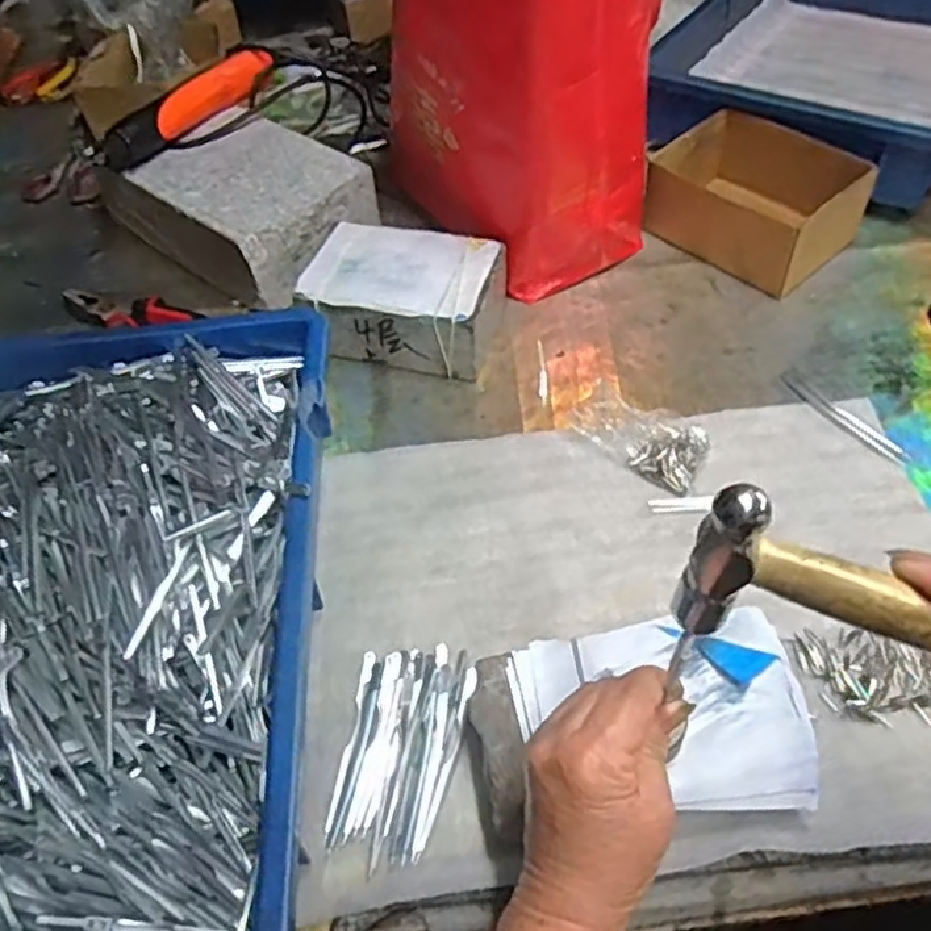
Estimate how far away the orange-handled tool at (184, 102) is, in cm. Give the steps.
Edges: (99, 161), (272, 56)
Actual span across the view: about 18.6 cm
Span in the image = sqrt((272 - 99)^2 + (161 - 56)^2) = 202 px
Focal length: about 820 px
Distance = focal length * actual span / span in the image = 820 * 18.6 / 202 = 75.5 cm
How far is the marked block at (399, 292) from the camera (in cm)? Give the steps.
Edges: (298, 279), (501, 317)
Actual span across the view: about 16.9 cm
Span in the image = sqrt((501 - 298)^2 + (317 - 279)^2) = 207 px
Distance = focal length * actual span / span in the image = 820 * 16.9 / 207 = 66.9 cm
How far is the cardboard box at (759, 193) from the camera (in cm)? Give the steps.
Edges: (648, 158), (853, 241)
Actual span across the view: about 19.2 cm
Span in the image = sqrt((853 - 648)^2 + (241 - 158)^2) = 221 px
Distance = focal length * actual span / span in the image = 820 * 19.2 / 221 = 71.2 cm
